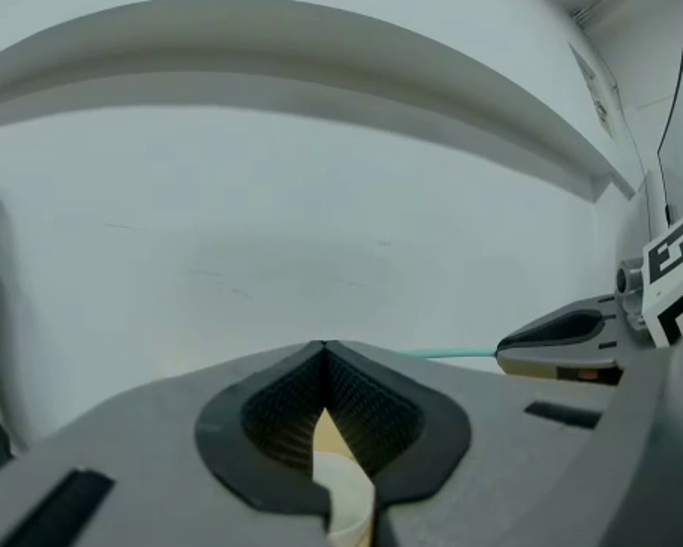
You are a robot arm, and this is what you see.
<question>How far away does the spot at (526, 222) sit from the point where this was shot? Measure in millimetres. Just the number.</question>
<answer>632</answer>
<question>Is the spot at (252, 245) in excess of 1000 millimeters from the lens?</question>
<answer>no</answer>
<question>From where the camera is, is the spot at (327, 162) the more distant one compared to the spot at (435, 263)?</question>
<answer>no</answer>
